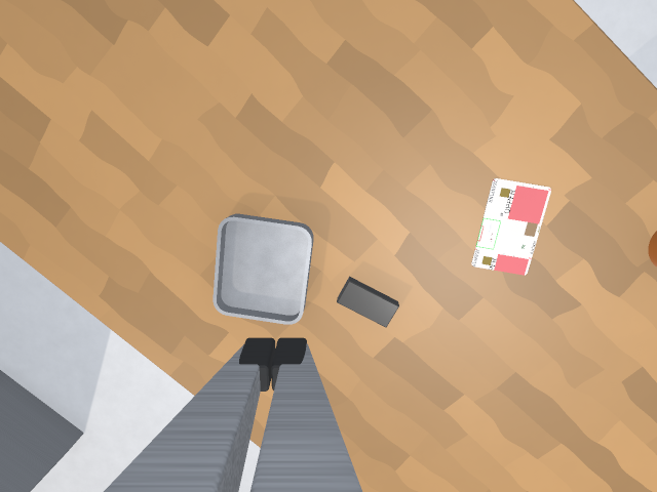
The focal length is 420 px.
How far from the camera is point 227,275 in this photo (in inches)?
16.75

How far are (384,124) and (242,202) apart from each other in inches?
6.01

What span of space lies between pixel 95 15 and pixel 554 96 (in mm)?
413

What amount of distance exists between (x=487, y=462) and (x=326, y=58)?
1.469 feet

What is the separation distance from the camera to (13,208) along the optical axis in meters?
0.427

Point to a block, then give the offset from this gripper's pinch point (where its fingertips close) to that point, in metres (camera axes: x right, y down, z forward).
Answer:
[368,301], offset (0.055, 0.021, 0.273)

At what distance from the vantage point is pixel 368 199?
401mm

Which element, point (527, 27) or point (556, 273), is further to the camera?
point (556, 273)

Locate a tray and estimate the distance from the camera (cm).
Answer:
(262, 269), 42.1 cm

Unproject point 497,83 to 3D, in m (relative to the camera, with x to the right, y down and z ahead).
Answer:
(0.148, -0.142, 0.369)

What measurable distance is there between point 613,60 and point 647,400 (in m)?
0.334

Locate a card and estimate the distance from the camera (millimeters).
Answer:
[510, 226], 397 millimeters

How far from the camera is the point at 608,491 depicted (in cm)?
45.9

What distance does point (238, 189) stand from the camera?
407 millimetres

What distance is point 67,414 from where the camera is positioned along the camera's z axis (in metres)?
1.614

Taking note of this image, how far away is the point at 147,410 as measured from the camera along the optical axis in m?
1.585

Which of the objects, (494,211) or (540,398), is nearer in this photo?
(494,211)

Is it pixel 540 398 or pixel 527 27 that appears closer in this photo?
pixel 527 27

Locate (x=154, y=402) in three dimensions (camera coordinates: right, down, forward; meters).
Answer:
(-0.649, 0.584, 1.574)

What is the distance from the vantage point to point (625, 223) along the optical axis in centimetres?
39.0
